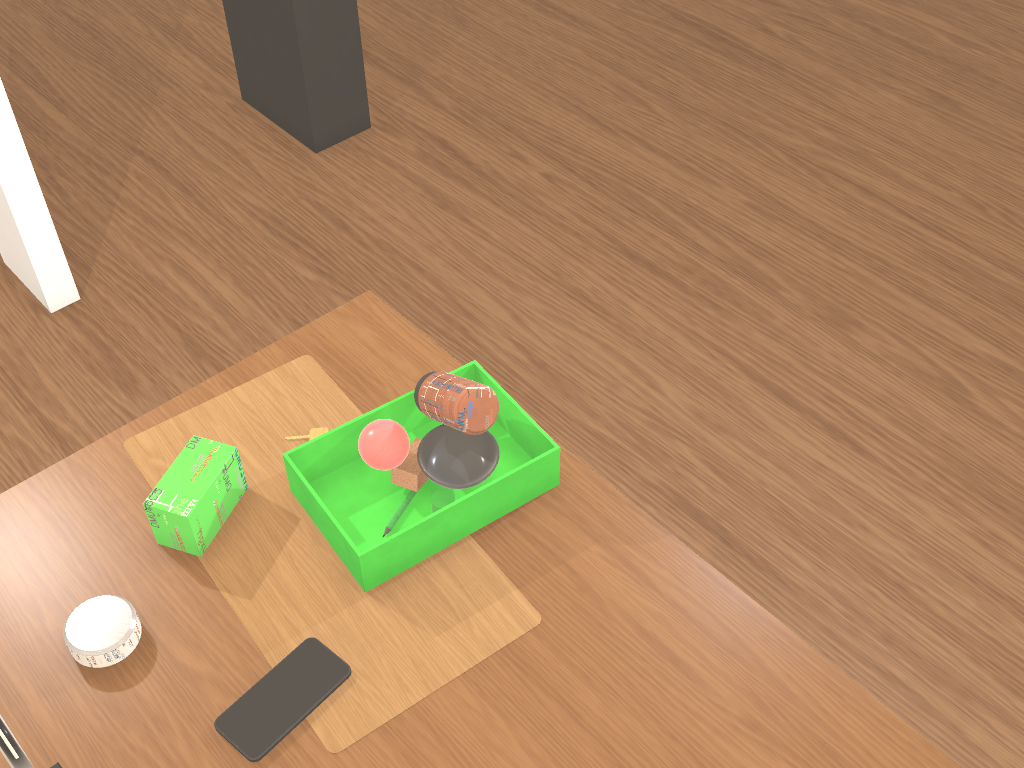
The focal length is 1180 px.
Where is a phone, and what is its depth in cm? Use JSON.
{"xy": [282, 699], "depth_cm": 135.6}
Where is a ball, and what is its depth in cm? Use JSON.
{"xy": [383, 444], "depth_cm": 150.5}
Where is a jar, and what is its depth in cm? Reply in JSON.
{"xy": [457, 402], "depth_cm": 148.5}
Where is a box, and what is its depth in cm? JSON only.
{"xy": [196, 495], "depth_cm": 147.2}
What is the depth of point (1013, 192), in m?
3.11
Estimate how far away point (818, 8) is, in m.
3.81
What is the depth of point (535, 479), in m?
1.54
